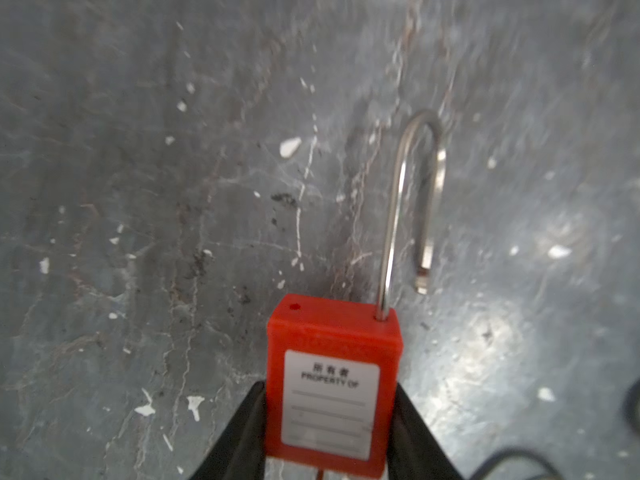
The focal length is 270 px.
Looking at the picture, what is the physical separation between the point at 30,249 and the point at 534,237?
0.693ft

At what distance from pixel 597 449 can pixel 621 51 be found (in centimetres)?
13.2

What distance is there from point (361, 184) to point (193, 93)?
0.075 meters

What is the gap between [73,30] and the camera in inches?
4.47

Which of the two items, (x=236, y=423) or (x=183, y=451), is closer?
(x=236, y=423)

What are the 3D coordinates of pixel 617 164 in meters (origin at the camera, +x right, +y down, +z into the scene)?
(0.102, -0.024, 0.090)

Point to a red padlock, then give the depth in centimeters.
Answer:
(333, 333), 7.6 centimeters

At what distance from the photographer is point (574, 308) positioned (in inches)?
3.78

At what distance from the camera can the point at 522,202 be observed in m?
0.095

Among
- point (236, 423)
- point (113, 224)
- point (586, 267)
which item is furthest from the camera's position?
point (113, 224)

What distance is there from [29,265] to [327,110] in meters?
0.149

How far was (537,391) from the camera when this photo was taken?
0.100 m

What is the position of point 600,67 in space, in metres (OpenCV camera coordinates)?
(0.094, -0.054, 0.089)

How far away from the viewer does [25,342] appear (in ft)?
0.427

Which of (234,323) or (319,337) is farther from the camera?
(234,323)

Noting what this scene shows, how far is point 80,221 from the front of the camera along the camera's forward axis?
12.1 cm

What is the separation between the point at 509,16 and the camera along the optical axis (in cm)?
9.1

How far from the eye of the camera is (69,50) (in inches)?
4.51
